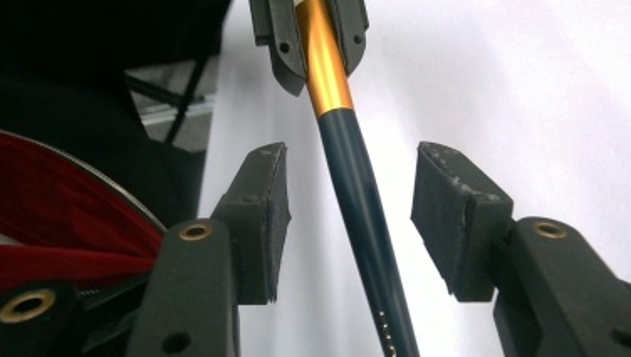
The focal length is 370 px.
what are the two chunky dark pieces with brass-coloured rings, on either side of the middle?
gripper fingers
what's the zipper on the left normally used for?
opening and closing something
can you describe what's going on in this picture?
a slim two-tone stick, gold at the top and dark blue below, is held at its gold end by black jaws over a white surface. two dark gripper fingers sit open on either side of it. on the left there's some red fabric with a zipper edge and a dark area with a bit of the floor showing.
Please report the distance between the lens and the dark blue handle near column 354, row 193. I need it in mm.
95mm from the camera.
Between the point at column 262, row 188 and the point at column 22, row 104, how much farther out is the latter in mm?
Roughly 183mm farther from the camera.
